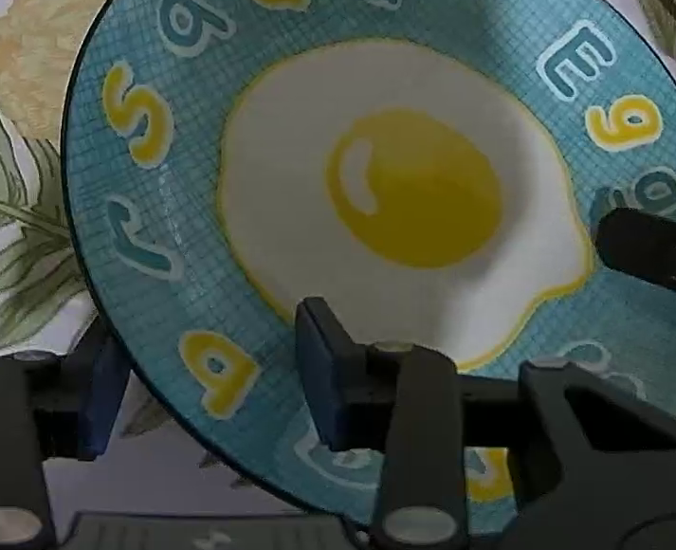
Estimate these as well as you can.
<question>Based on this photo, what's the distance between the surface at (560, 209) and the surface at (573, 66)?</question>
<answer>approx 5.0 cm</answer>
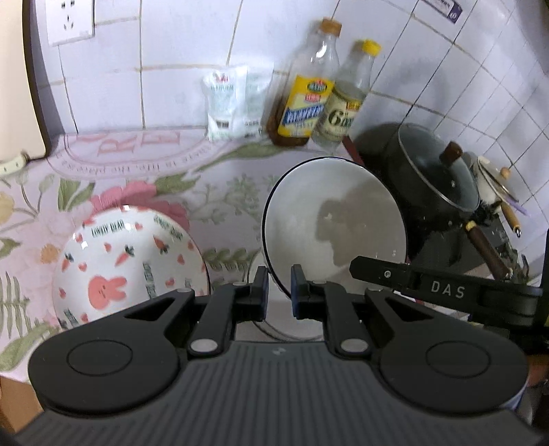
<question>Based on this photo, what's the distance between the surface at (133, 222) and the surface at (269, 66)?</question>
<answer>approx 32.7 cm</answer>
